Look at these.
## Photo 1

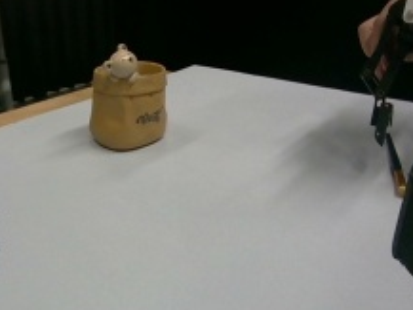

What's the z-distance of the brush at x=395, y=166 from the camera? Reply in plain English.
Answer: It's 0.428 m away.
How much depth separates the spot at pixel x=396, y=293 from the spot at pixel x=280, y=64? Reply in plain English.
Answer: Depth difference is 0.588 m.
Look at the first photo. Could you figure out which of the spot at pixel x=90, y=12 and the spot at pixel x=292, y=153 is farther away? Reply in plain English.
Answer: It's the spot at pixel x=90, y=12.
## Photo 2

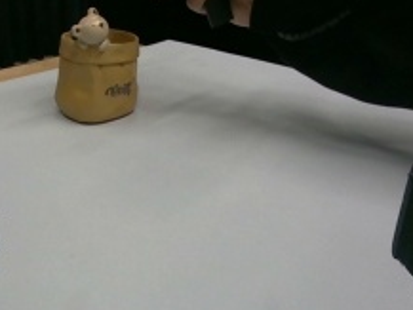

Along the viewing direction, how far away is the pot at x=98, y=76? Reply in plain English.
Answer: 0.383 m or so.
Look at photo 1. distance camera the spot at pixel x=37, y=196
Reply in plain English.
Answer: The spot at pixel x=37, y=196 sits about 0.340 m away.
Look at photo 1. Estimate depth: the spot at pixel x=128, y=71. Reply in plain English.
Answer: Around 0.399 m.
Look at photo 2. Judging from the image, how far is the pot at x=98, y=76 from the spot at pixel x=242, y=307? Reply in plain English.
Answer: Roughly 0.255 m in a straight line.
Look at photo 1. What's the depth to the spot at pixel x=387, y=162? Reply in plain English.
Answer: Close to 0.441 m.
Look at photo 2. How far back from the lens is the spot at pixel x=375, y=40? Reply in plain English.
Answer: Maybe 0.373 m.
